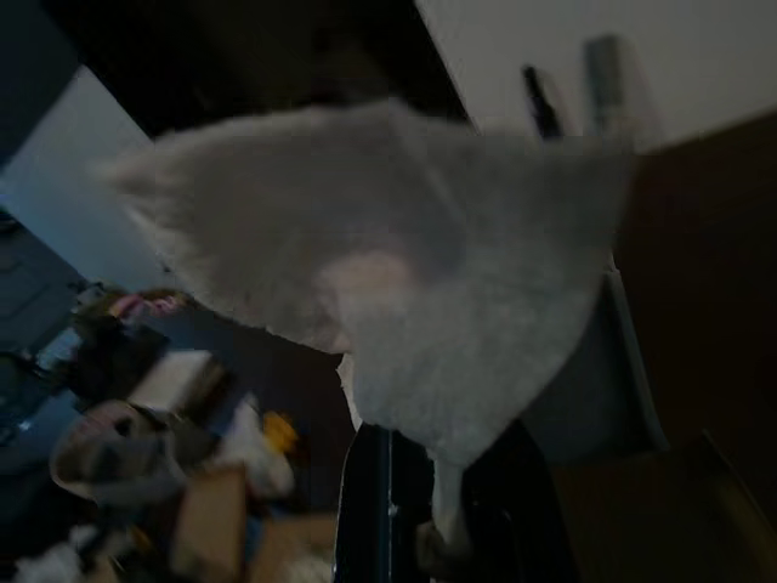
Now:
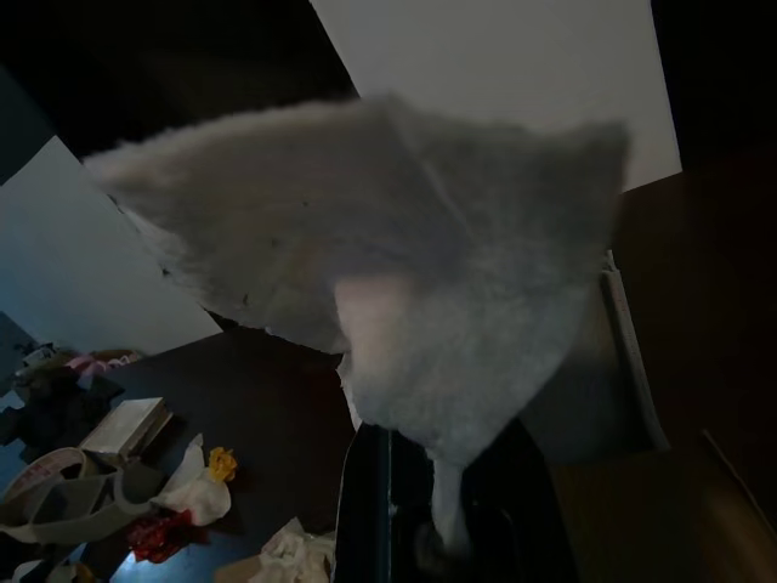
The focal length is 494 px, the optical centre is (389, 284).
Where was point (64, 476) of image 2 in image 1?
[117, 431]
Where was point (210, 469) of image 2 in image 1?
[265, 435]
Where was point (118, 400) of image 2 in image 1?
[164, 350]
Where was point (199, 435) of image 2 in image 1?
[249, 394]
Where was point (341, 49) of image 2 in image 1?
out of view
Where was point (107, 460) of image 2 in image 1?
[158, 417]
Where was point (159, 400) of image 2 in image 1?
[207, 354]
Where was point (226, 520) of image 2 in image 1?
[285, 495]
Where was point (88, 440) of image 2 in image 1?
[136, 393]
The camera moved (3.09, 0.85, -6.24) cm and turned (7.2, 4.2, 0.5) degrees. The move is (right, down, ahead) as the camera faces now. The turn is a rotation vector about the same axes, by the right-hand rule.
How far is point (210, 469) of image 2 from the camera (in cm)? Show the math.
Same point in image 1: (265, 435)
Lens distortion: small
Corrected for the turn = (265, 435) rotated by (-7.2, -4.2, -0.5) degrees = (220, 512)
Parallax in y = 512 - 469 = 43 px
Pixels from centre = 512 - 284 = 228 px
Depth = (focal length * move down - pixels from centre * move ahead) / parallax = (494 * 0.85 - 228 * (-6.24)) / 43 = (419.9 - (-1422.72)) / 43 = 1842.62 / 43 = 42.9 cm
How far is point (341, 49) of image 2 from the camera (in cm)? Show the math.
Same point in image 1: out of view, so can't triangulate
Estimated depth ≈ 59.6 cm
